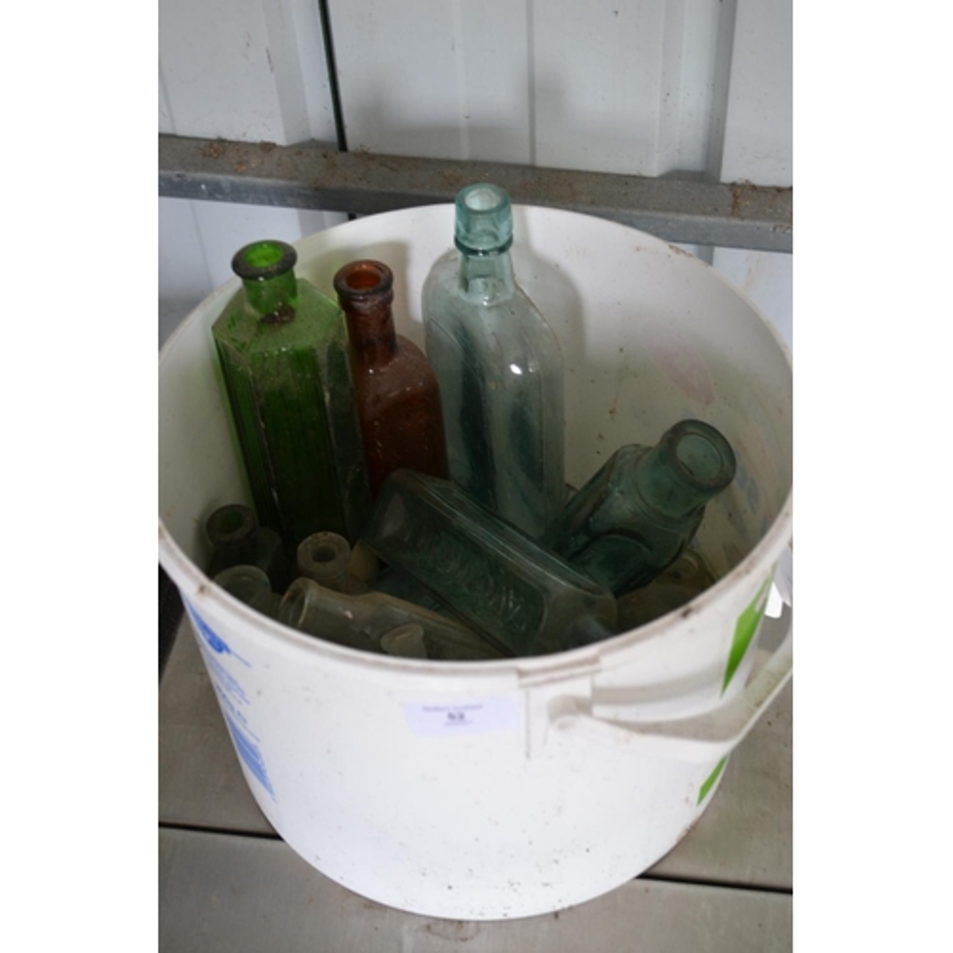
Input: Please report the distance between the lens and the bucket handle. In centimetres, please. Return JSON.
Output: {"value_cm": 72.4}
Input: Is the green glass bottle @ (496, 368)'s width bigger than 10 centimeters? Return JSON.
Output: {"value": false}
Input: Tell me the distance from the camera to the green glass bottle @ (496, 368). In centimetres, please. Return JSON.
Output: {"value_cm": 86.3}
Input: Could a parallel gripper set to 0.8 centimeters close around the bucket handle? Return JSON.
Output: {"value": false}
